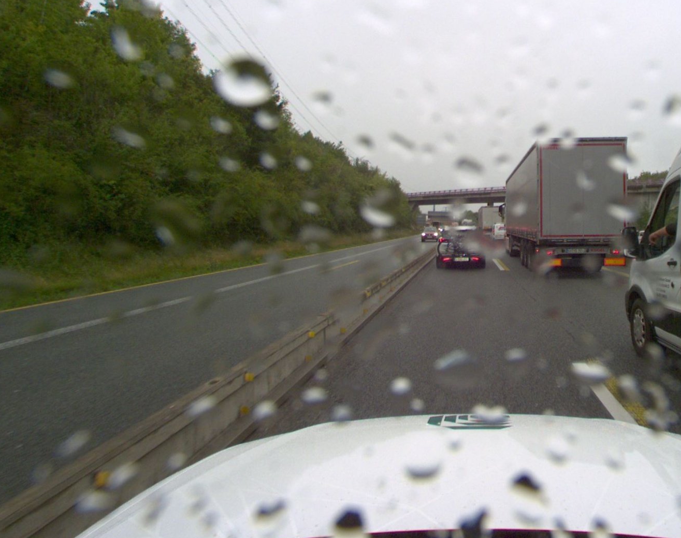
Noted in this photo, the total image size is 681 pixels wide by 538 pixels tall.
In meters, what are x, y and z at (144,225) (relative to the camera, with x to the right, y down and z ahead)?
(-7.44, -1.86, 22.72)

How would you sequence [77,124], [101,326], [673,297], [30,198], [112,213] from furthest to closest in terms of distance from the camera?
[77,124]
[112,213]
[30,198]
[101,326]
[673,297]

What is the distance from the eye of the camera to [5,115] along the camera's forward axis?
19.5 m

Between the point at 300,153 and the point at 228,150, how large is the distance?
54.3 ft

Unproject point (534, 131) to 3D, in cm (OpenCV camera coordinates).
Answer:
(532, -372, 1272)

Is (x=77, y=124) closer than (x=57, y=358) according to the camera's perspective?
No

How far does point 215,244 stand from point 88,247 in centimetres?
829

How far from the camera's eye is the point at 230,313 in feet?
32.3

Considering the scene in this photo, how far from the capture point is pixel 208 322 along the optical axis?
9.12 metres

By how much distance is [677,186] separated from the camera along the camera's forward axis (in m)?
4.28

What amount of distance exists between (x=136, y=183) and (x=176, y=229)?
14.5 ft

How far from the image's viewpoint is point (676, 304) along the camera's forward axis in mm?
4126

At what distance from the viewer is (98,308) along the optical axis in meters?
11.1

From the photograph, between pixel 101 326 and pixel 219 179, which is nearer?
pixel 101 326

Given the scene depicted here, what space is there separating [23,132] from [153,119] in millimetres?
7697

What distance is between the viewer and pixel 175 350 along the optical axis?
713cm

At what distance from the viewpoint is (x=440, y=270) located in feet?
56.7

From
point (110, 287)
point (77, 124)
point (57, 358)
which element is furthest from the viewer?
point (77, 124)

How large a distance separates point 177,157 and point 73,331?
56.3 ft

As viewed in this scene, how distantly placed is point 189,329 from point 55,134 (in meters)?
14.7

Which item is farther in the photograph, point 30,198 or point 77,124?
point 77,124

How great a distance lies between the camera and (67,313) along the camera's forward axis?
1086cm

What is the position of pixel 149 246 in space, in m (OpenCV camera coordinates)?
(-7.30, -1.04, 22.90)
